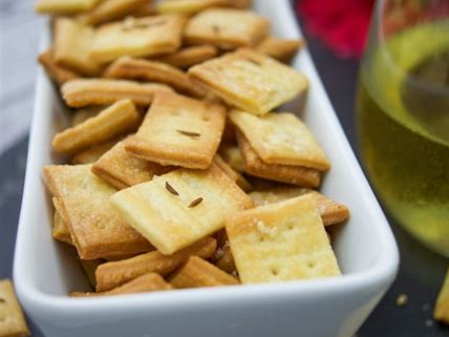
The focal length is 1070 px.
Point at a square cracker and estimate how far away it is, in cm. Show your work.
Location: (180, 206)
Opposite edges: (123, 216), (247, 195)
Size in pixels = sqrt((247 - 123)^2 + (216 - 195)^2) = 126 px
Actual size ≈ 3.5 cm
Distance from the camera = focal length * actual size / size in pixels = 1070 * 3.5 / 126 = 29.7 cm
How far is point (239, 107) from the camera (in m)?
0.344
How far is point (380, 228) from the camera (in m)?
0.292
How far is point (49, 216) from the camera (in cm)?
31.6
